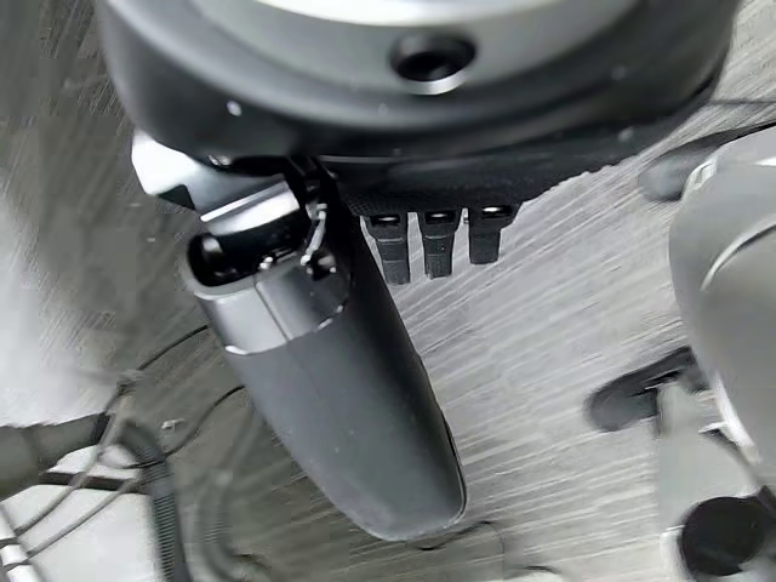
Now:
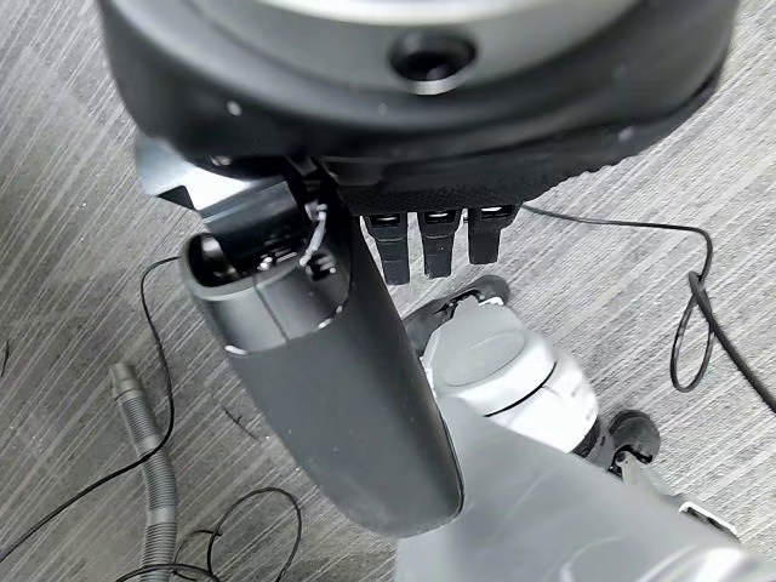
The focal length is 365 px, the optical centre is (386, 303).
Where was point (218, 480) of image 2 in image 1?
hidden
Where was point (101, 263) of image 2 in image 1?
hidden
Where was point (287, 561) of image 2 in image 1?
hidden
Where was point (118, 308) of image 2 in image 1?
hidden
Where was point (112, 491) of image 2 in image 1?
hidden
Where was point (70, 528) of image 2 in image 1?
[199, 360]
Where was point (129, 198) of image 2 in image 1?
hidden
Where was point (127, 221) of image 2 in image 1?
hidden
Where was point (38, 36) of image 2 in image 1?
out of view
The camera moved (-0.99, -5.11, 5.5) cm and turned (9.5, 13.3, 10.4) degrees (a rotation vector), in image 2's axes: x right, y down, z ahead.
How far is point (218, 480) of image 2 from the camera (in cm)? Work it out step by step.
Match in image 1: hidden, so can't triangulate
Depth: about 64.0 cm
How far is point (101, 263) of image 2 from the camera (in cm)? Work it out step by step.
Match in image 1: hidden, so can't triangulate
Depth: about 62.2 cm
